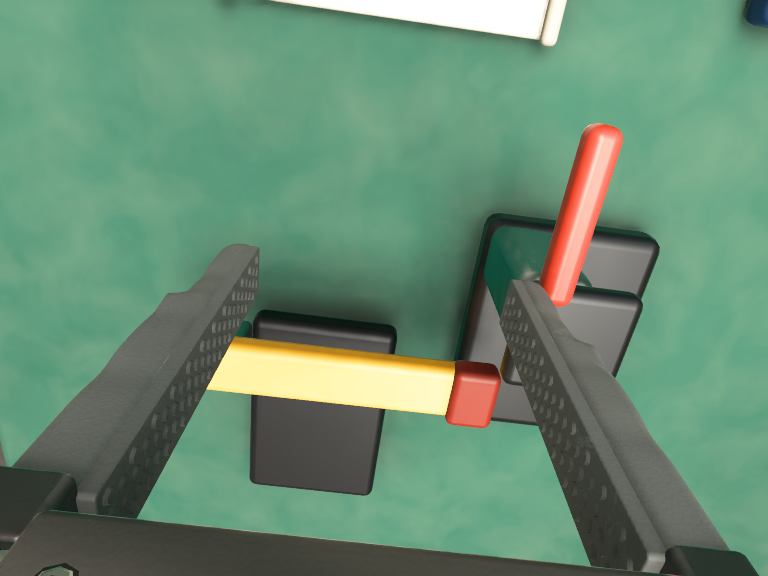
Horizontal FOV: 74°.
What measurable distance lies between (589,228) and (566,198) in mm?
12

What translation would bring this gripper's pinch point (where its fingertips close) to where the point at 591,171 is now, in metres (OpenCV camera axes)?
(0.062, -0.034, -0.016)

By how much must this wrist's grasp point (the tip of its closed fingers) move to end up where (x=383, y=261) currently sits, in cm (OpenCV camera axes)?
(0.0, -1.6, 15.0)

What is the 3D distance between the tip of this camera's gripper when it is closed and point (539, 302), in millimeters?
50

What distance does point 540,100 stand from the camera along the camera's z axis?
0.276 meters

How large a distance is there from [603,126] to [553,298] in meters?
0.055

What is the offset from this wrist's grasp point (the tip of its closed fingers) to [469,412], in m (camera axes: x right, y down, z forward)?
(0.044, 0.065, 0.095)

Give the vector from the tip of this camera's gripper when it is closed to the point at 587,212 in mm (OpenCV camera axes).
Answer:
(63, -22, -11)

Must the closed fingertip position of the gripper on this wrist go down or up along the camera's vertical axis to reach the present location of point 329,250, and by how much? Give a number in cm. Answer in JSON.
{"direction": "up", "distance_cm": 2.2}

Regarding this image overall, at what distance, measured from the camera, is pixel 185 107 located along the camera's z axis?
0.281 metres

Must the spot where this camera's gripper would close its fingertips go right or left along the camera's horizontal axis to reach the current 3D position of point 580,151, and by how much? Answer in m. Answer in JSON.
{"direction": "right", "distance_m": 0.059}

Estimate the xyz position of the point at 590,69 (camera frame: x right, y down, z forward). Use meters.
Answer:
(0.109, -0.115, 0.269)

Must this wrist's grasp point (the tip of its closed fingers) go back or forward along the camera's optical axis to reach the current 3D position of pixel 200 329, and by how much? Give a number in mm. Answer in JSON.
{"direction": "back", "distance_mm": 53}

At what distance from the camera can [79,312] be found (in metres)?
0.338

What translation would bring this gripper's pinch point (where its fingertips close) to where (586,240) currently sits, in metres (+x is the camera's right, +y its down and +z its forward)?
(0.064, -0.014, -0.006)

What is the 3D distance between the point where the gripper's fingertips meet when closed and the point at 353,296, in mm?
162

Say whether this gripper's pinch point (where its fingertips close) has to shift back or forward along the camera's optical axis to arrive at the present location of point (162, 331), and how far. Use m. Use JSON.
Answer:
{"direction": "back", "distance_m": 0.057}

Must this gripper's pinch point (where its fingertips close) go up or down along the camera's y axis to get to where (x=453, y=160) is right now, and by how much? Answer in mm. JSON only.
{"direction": "up", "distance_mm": 72}

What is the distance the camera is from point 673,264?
316mm
